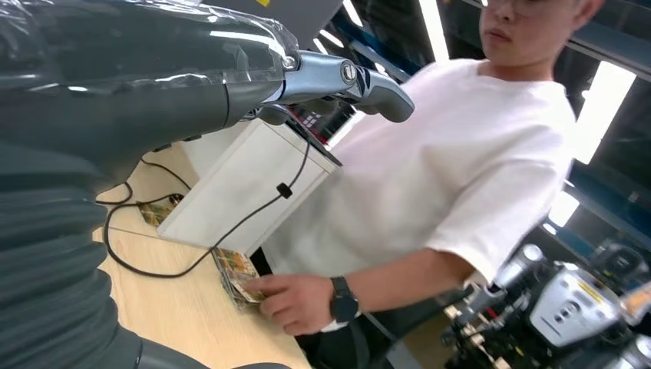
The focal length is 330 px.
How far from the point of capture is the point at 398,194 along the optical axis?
63.2 centimetres

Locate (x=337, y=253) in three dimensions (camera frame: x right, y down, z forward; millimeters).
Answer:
(21, 138, 694)

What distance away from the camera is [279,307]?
0.493 m

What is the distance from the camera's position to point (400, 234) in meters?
0.634

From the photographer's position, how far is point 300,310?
19.34 inches

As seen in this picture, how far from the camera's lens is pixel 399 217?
2.072 ft

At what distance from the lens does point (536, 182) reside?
1.728ft

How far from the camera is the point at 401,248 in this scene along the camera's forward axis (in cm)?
63.7

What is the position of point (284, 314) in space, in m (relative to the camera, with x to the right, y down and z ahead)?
(-0.065, 0.190, 0.495)

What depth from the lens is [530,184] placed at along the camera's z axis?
1.729 ft

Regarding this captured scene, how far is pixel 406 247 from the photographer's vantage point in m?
0.634
